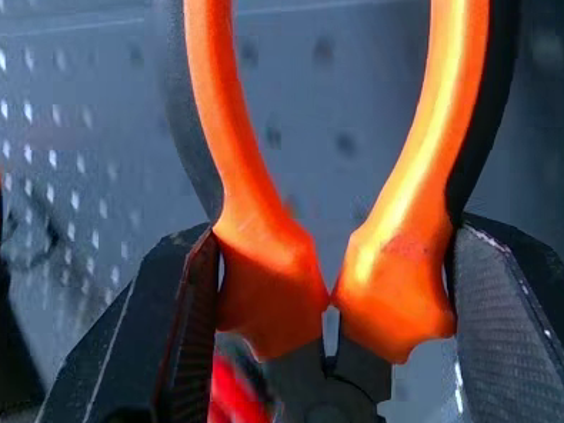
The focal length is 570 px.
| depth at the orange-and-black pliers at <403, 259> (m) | 0.087 |
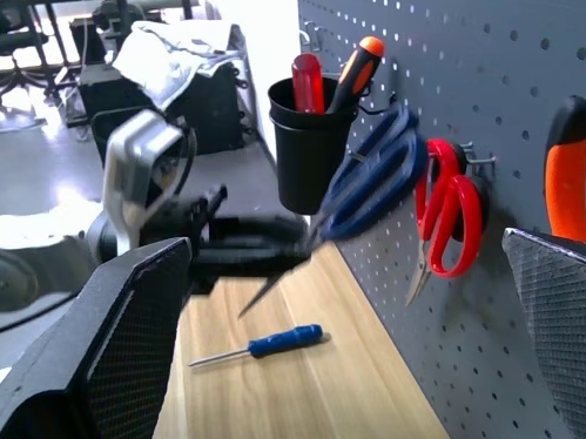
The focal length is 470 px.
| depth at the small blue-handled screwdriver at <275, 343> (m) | 0.521 |
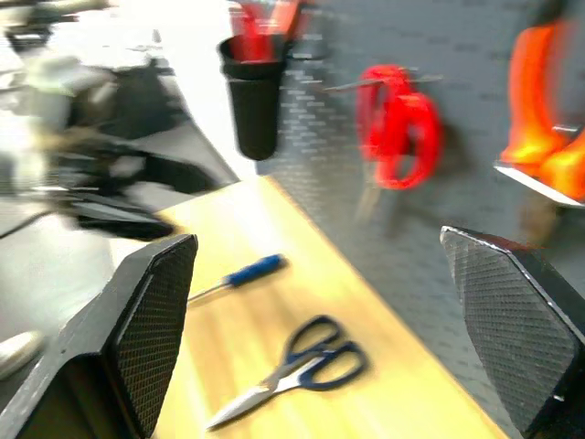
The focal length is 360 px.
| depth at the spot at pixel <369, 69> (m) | 0.304 |
